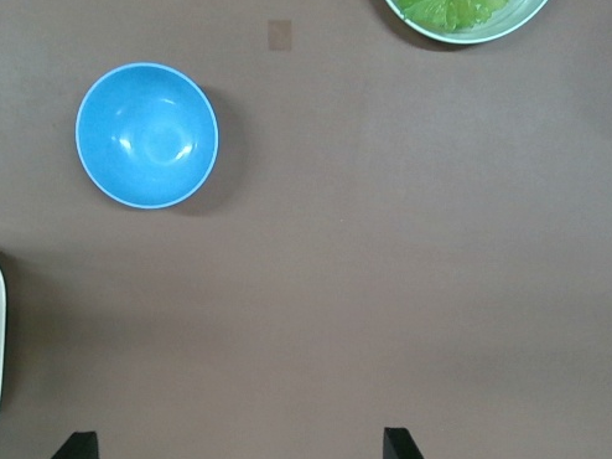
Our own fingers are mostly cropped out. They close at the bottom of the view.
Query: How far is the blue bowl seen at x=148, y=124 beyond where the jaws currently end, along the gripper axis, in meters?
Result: about 0.347 meters
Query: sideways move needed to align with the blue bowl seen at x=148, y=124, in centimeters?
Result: left 12.0 centimeters
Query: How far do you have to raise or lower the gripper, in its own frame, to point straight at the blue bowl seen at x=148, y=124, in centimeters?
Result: up 16.9 centimeters
